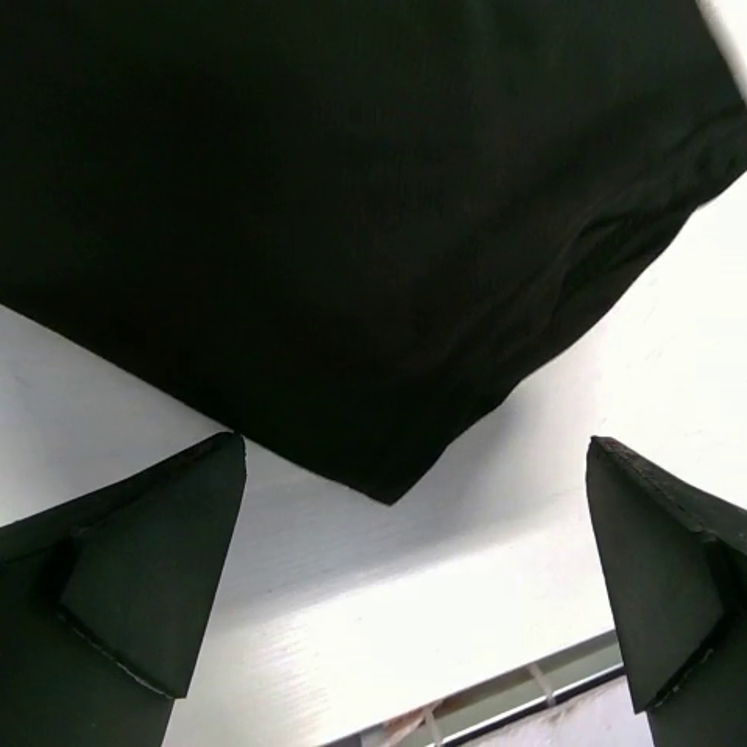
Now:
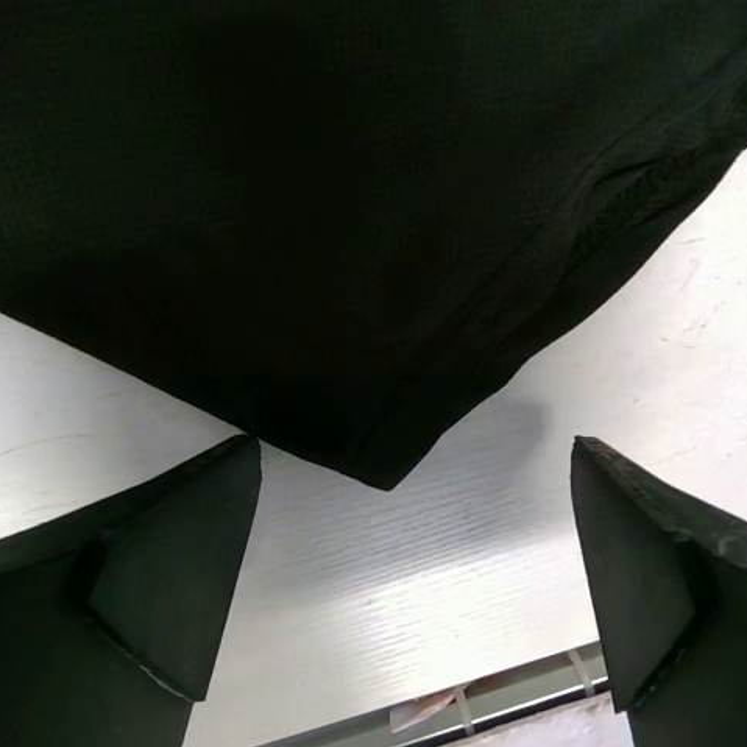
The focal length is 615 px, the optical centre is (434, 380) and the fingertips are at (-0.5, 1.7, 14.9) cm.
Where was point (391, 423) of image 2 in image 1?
[400, 439]
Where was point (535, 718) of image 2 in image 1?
[502, 731]
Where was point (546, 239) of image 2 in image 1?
[545, 276]
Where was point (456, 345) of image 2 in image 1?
[463, 367]
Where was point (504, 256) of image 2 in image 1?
[511, 290]
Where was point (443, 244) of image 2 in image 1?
[461, 278]
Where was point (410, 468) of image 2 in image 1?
[413, 482]
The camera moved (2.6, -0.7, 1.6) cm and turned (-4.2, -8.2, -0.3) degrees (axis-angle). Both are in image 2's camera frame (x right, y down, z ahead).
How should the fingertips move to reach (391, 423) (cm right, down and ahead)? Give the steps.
Match in image 1: (400, 439)
Lens distortion: small
With the camera's turn undone = (400, 439) rotated by (4.2, 8.2, 0.3) degrees = (488, 394)
Shift in x = 488 − 391 = 97 px
Pixels from centre = 488 − 434 = 54 px
Depth = (focal length × move right − pixels from centre × move ahead) ÷ shift = (615 × 2.6 − 54 × 1.6) ÷ 97 = (1599 − 86.4) ÷ 97 = 1512.6 ÷ 97 = 15.6 cm
Right of the camera = (x − centre x) × depth ÷ focal length = (391 − 434) × 15.6 ÷ 615 = -1.1 cm
Down from the camera = (y − centre y) × depth ÷ focal length = (423 − 380) × 15.6 ÷ 615 = 1.1 cm
Offset = (right, down, depth) − fingertips = (-1.1, 1.1, 15.6) − (-0.5, 1.7, 14.9) = (-0.6, -0.6, 0.7) cm
Would the fingertips close on that exact spot? maybe
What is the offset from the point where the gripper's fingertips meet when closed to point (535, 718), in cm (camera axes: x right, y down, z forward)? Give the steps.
Match in image 1: (502, 731)
Lens distortion: small
With the camera's turn undone = (502, 731) rotated by (4.2, 8.2, 0.3) degrees = (587, 682)
Shift in x = 587 − 535 = 52 px
Pixels from centre = 587 − 434 = 153 px
Depth = (focal length × move right − pixels from centre × move ahead) ÷ shift = (615 × 2.6 − 153 × 1.6) ÷ 52 = (1599 − 244.8) ÷ 52 = 1354.2 ÷ 52 = 26.0 cm
Right of the camera ≈ 4.4 cm
Down from the camera ≈ 14.5 cm
Offset = (right, down, depth) − fingertips = (4.4, 14.5, 26.0) − (-0.5, 1.7, 14.9) = (4.9, 12.8, 11.1) cm
Would the fingertips close on that exact spot? no
